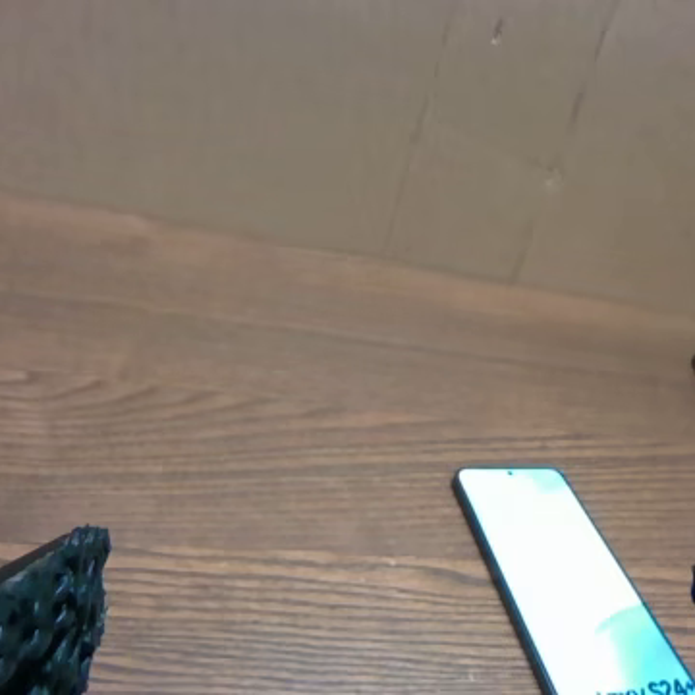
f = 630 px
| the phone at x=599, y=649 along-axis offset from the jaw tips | 5.0 in |
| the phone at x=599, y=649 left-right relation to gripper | right |
